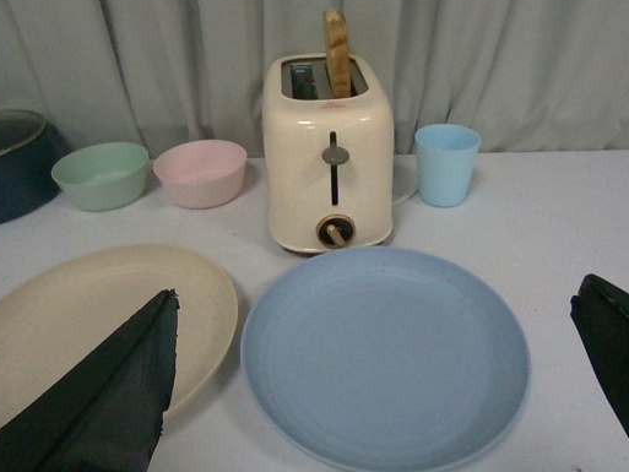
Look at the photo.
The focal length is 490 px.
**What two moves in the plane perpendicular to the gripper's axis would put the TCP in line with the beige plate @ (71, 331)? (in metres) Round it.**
0.23 metres left / 0.26 metres down

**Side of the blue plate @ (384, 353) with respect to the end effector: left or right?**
right

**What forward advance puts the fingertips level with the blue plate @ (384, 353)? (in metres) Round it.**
approx. 0.21 metres

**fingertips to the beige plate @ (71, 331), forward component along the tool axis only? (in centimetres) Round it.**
approx. 23 centimetres

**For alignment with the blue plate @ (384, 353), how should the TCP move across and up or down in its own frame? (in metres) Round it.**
0.05 metres right / 0.26 metres down

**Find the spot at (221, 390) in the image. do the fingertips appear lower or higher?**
higher

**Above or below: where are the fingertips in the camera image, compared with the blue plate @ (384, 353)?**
above

